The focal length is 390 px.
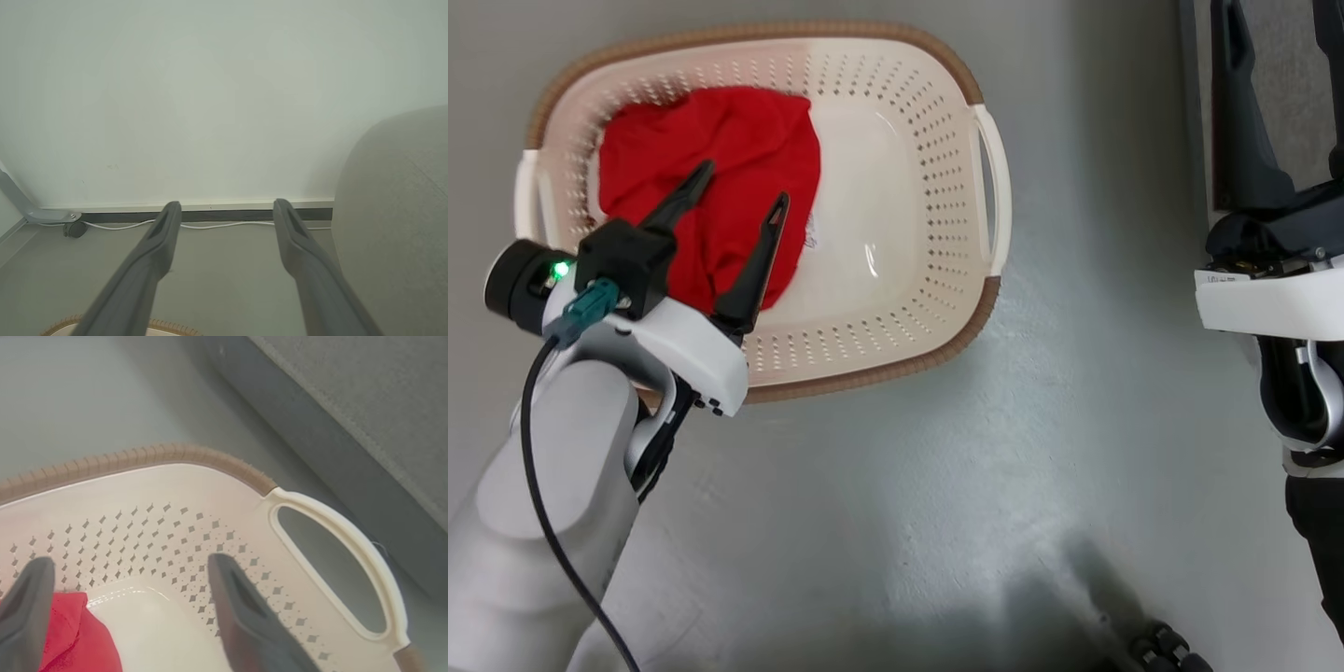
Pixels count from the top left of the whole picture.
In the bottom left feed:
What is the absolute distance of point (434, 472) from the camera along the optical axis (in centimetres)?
35.2

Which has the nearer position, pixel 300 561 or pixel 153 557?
pixel 300 561

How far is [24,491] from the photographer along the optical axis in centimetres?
21.1

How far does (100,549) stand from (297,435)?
250 mm

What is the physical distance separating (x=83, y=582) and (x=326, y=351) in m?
0.299

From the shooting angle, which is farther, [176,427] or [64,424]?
[176,427]

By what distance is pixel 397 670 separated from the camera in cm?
20.8

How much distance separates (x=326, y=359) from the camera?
0.387 m

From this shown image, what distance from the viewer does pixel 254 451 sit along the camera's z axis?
547 mm

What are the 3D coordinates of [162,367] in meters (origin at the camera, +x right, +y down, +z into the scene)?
(-0.093, -0.205, 0.585)

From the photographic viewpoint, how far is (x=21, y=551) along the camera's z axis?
24.2 centimetres

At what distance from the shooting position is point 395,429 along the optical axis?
0.363 metres

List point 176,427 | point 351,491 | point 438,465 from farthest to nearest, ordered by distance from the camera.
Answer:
point 176,427, point 351,491, point 438,465

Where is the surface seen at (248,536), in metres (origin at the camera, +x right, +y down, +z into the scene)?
(0.015, 0.022, 0.265)

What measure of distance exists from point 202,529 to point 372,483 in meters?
0.187

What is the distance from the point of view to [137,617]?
32.1cm

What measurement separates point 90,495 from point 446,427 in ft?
0.910

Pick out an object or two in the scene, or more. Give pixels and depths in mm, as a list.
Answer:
- basket (108, 466): 243 mm
